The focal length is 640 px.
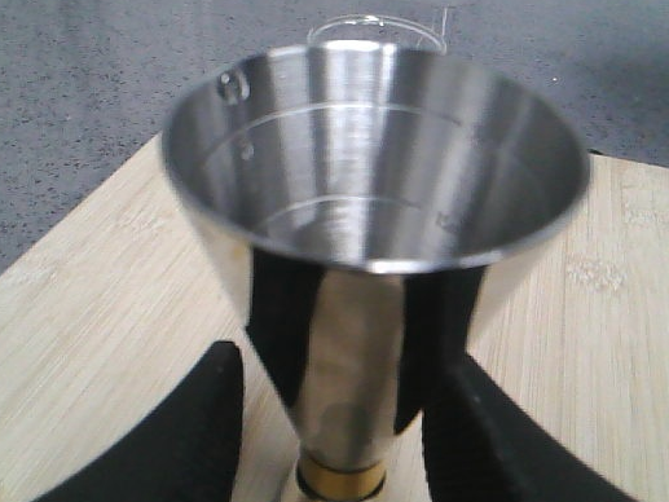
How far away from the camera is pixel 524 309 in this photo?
21.2cm

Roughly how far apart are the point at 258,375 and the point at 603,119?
0.260 meters

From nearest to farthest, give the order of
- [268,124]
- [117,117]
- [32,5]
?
[268,124] < [117,117] < [32,5]

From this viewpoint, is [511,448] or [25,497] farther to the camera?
[25,497]

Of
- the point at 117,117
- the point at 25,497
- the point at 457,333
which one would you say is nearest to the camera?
the point at 457,333

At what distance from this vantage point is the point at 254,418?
0.177m

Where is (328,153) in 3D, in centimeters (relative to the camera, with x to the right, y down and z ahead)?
(-0.1, -1.4, 9.3)

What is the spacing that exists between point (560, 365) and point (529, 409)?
2.1 cm

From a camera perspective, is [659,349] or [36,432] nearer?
[36,432]

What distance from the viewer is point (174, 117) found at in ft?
0.240

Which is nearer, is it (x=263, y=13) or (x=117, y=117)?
(x=117, y=117)

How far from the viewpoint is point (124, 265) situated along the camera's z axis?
218 mm

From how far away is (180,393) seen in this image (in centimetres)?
9.2

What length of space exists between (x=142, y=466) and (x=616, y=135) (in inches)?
12.82

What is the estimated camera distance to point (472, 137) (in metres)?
0.087

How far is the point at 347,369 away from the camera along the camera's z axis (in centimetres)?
6.8

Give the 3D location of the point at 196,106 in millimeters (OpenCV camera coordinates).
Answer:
(-17, -18, 79)

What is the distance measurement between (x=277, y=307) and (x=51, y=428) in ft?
0.440

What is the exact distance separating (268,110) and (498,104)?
0.031 meters

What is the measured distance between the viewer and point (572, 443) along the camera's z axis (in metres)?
0.175

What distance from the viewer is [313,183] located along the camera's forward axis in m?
0.094

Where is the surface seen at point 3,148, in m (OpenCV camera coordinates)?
(-0.155, -0.048, 0.299)
